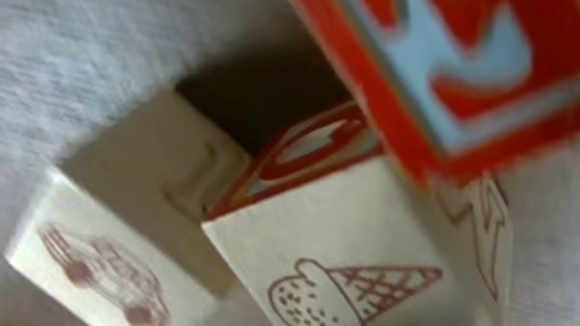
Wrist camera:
the block located at (x=111, y=246) width estimate (millimeters) ... 30
the block located at (x=111, y=246) camera depth (millimeters) ... 78
